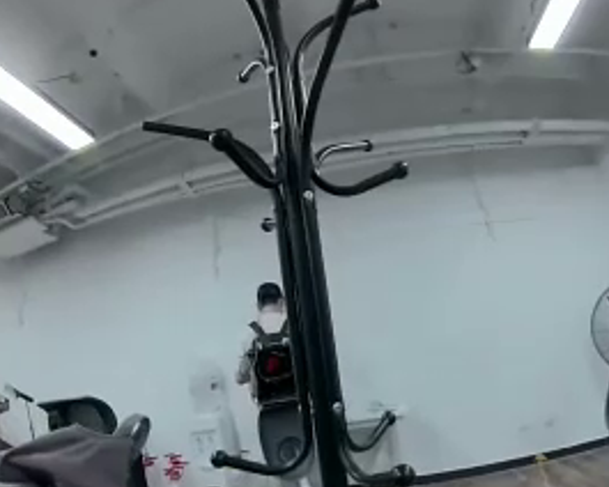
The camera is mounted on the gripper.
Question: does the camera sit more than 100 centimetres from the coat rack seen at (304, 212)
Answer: No

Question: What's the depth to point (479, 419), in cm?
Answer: ~239.7 centimetres

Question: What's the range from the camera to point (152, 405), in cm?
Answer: ~282.4 centimetres

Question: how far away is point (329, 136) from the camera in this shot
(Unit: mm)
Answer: ~3188 millimetres

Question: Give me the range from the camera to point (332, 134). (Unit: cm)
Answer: ~318.1 centimetres

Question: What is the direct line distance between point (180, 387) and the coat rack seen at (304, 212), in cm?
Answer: ~298.0 centimetres

